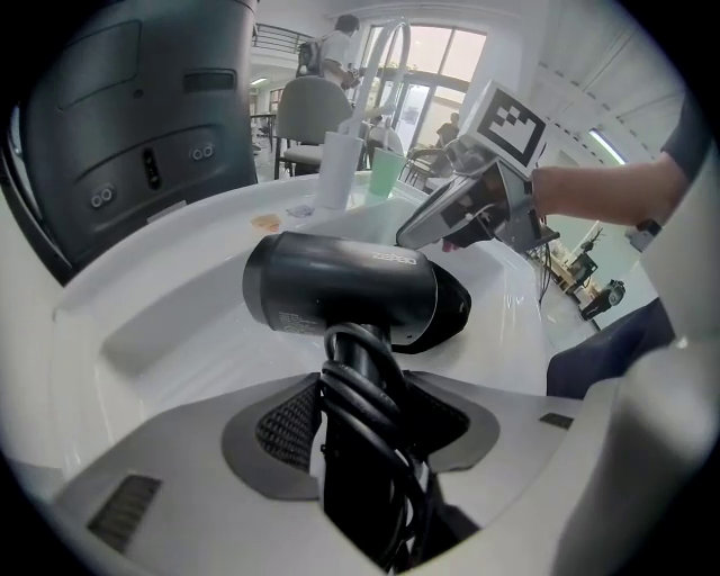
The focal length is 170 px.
Query: Point (249,242): less than 300 millimeters from camera? Return a boolean.
Result: true
Query: What's the depth of point (317,270) in this frame? Measure in mm.
Result: 103 millimeters
Query: Say how far the barrel near (349,294) is from point (222,266). Measure in mm.
Result: 149 millimeters
Query: What's the distance from my viewpoint to point (239,309)? Measure in mm.
Result: 179 millimeters
Query: Can you tell how far point (275,306) is from the camera? Measure in mm.
Result: 105 millimeters
